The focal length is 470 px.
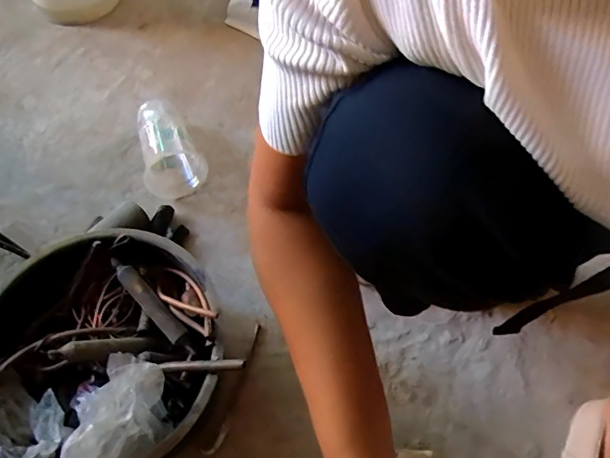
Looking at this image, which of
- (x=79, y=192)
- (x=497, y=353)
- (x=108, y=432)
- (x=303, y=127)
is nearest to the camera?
(x=303, y=127)

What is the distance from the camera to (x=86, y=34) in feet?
2.756

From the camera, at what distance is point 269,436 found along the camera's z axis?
0.530m

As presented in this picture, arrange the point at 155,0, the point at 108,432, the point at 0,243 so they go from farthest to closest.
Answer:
1. the point at 155,0
2. the point at 0,243
3. the point at 108,432

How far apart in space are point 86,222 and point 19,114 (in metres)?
0.232

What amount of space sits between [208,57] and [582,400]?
750mm

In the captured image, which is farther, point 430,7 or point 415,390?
point 415,390

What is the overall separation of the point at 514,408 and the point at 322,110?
1.521 ft

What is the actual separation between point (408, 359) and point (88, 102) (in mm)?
620

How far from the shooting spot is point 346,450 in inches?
13.29

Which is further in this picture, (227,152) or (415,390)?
(227,152)

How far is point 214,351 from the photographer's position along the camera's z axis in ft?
1.401

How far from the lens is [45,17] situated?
847mm

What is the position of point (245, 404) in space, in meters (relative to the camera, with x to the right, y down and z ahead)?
(-0.069, 0.200, 0.536)

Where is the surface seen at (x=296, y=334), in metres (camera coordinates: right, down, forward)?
(-0.007, 0.079, 0.353)

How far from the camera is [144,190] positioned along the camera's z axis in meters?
0.671

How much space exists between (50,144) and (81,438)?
19.15 inches

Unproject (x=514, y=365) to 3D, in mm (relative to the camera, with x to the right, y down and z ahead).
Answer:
(251, 164, 588)

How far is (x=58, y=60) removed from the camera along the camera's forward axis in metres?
0.783

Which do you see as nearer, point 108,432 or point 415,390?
point 108,432

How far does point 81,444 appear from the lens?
0.364 metres
